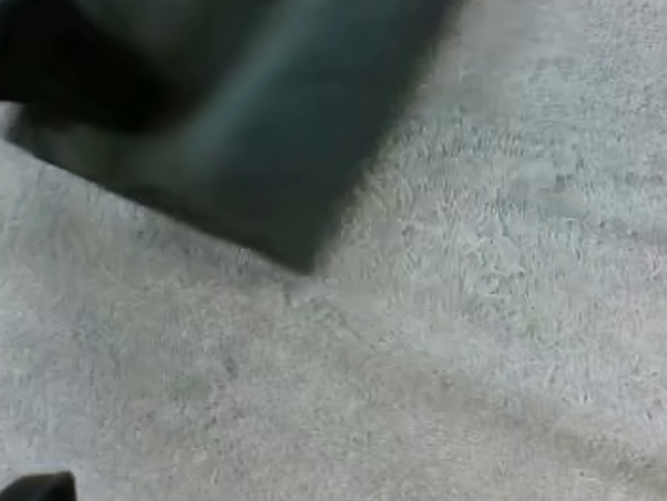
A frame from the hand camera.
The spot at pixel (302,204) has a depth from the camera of 44 cm.
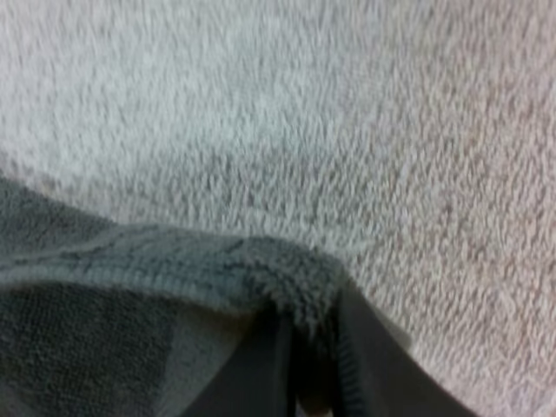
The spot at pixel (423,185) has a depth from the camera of 17 cm.
